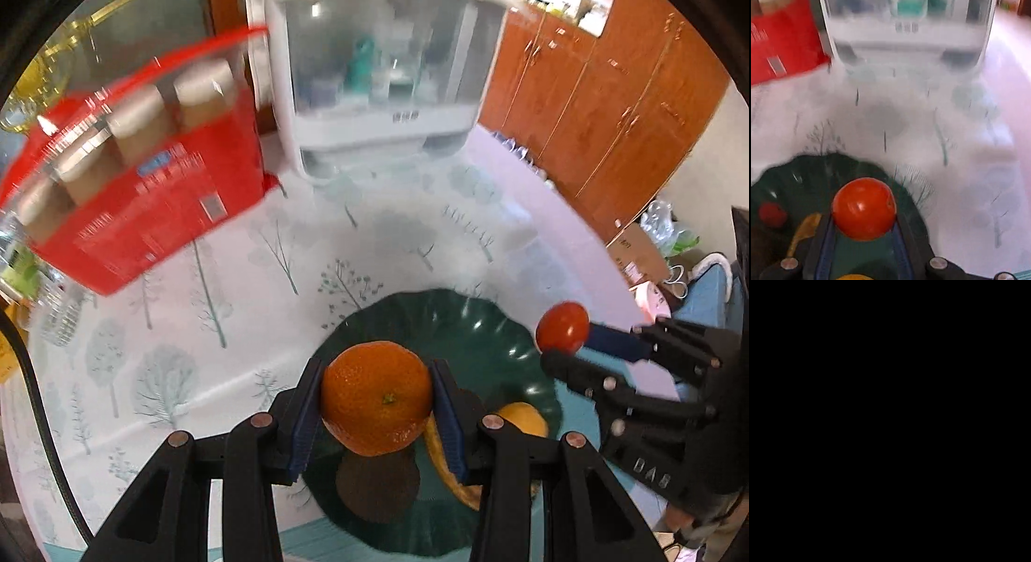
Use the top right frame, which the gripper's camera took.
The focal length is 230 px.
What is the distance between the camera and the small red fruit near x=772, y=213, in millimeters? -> 239 mm
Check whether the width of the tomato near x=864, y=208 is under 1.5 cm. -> no
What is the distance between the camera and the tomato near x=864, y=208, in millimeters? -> 109 mm
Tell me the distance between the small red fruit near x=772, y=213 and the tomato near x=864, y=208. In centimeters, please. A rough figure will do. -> 17 cm
